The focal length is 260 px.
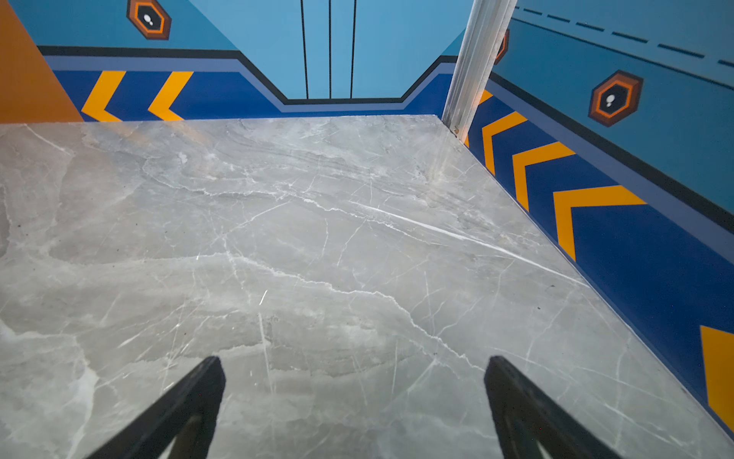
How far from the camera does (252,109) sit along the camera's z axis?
41.4 centimetres

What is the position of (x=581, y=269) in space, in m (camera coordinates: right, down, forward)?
(0.260, 0.052, 0.299)

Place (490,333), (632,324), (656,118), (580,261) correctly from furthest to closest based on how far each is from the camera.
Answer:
(580,261)
(632,324)
(656,118)
(490,333)

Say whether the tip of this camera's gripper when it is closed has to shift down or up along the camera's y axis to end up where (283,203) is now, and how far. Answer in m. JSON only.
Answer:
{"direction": "up", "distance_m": 0.069}

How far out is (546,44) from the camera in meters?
0.323

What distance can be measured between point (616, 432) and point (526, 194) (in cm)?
27.1

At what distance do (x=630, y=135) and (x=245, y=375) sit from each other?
0.384 metres

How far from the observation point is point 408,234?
0.254 meters

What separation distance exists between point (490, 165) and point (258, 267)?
0.389m

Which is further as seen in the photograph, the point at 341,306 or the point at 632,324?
the point at 632,324

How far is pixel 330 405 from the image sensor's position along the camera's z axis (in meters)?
0.155

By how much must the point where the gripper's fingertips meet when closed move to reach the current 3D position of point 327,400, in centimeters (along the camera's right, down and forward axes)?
(-1.8, 5.1, 6.2)

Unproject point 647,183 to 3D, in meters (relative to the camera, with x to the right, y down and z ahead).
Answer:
(0.269, -0.034, 0.239)

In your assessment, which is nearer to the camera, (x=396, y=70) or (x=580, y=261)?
(x=580, y=261)

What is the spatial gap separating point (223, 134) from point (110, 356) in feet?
0.902

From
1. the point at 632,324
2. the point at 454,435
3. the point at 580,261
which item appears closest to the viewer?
the point at 454,435

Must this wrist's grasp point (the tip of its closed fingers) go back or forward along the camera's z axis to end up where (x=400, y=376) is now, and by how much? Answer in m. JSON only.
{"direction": "forward", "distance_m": 0.074}

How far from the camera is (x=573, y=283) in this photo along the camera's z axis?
0.229 metres

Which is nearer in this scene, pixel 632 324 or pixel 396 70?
pixel 632 324

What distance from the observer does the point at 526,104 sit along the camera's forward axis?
357mm

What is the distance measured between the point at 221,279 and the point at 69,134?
32.3 centimetres

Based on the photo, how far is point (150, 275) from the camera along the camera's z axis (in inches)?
8.01

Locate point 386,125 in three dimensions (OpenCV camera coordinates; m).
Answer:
(0.046, -0.145, 0.412)

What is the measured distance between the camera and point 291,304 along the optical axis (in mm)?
196

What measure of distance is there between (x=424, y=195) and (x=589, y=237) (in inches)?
7.39

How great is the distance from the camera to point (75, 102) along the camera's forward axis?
0.358 meters

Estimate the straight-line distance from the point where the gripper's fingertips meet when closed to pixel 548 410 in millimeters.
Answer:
58
